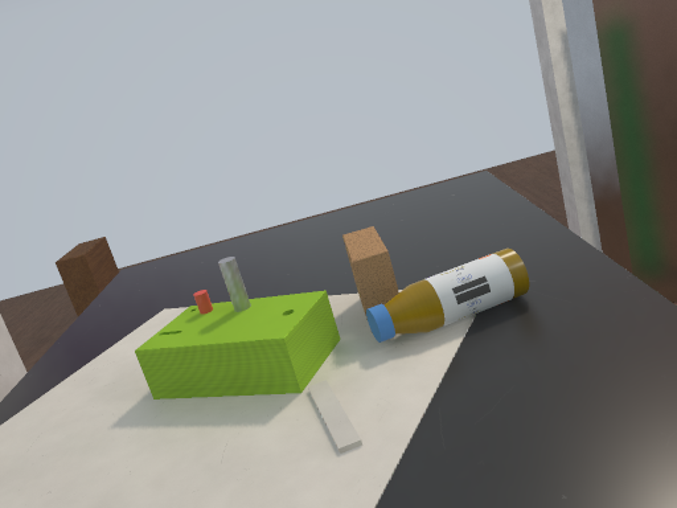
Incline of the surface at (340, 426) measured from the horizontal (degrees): 0
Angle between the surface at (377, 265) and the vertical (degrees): 0
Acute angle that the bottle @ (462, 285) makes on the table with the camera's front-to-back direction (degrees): 77
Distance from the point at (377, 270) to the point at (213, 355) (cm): 16
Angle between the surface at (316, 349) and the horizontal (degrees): 90
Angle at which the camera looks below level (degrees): 17
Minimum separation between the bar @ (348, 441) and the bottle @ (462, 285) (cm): 6
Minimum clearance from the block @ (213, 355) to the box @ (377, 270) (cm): 3
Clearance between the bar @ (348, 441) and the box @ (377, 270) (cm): 8
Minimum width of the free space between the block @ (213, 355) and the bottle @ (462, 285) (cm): 4
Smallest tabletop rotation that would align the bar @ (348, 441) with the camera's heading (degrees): 10
